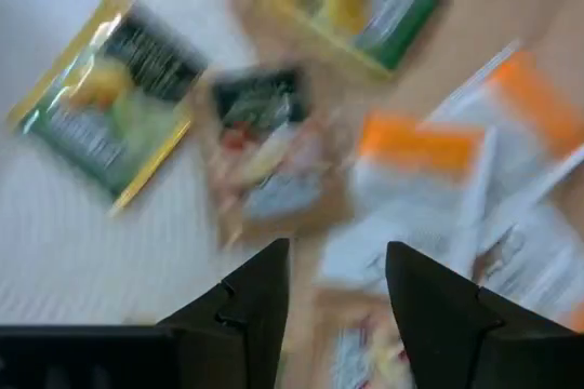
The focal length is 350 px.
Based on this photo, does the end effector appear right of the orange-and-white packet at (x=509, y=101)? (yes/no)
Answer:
no
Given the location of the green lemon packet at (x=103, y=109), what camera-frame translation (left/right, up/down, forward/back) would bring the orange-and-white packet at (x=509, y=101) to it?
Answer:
left by 20.8 centimetres, down by 0.9 centimetres and back by 1.7 centimetres
